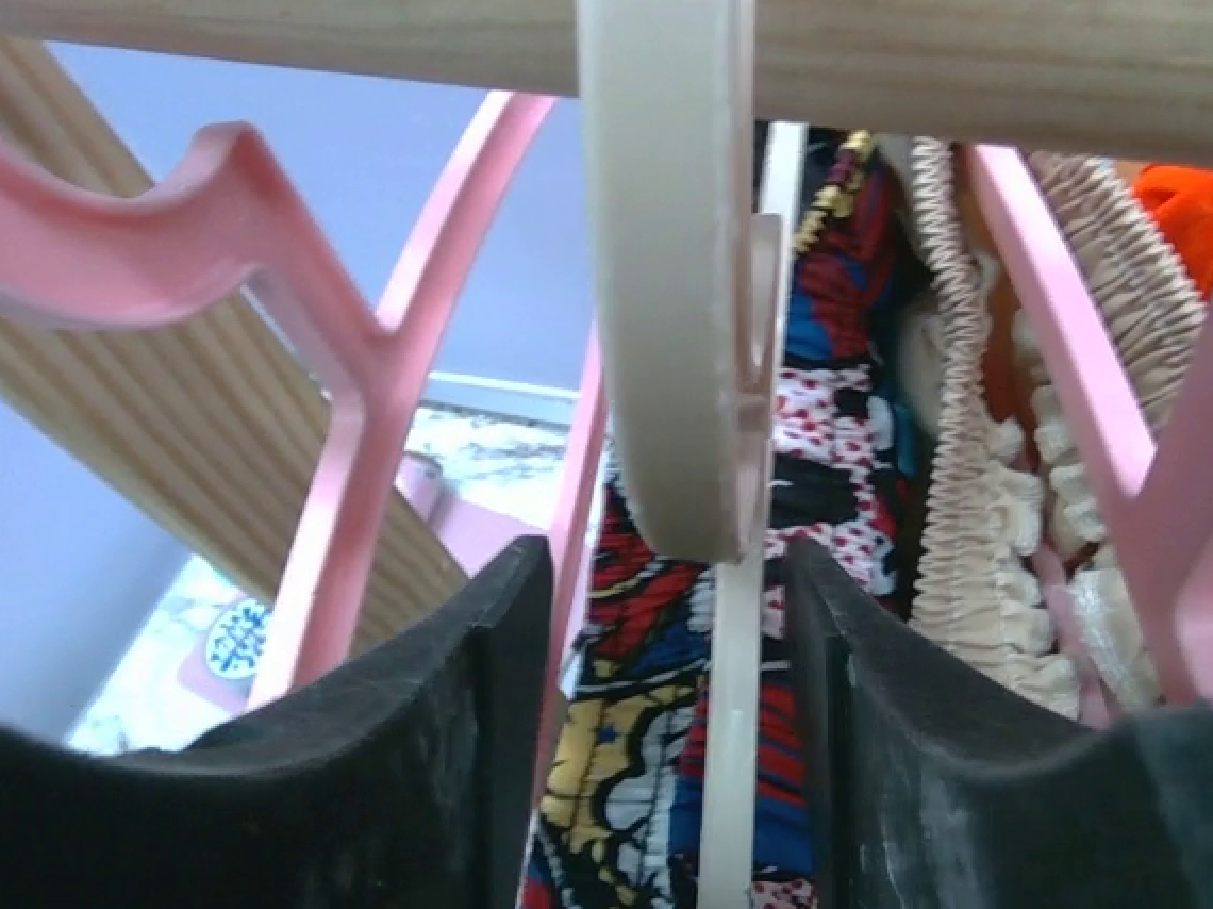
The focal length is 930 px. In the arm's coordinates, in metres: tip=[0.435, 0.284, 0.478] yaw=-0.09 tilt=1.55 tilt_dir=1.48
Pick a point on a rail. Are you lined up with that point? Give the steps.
Rail: at (1182, 30)
Where the gripper would land if lowered straight down: (673, 556)
Gap right in the image ≈ 0.051 m
Gap up in the image ≈ -0.023 m, after correcting for the viewing angle (in raw pixels, the point is above the landing spot)
Image right, in the arm's axes = (cos(yaw), sin(yaw)) = (cos(-0.09), sin(-0.09)) = (0.996, -0.090)
Image up, in the arm's axes = (-sin(yaw), cos(yaw)) = (0.090, 0.996)
Move = gap right × image right + gap up × image up = 0.051 × (0.996, -0.090) + (-0.023) × (0.090, 0.996) = (0.049, -0.027) m
New position = tip + move = (0.435, 0.284) + (0.049, -0.027) = (0.484, 0.257) m
Distance to move = √(0.049² + (-0.027)²) = 0.056 m
Lined up (within 0.02 m)? 0.056 ≥ 0.02, so no
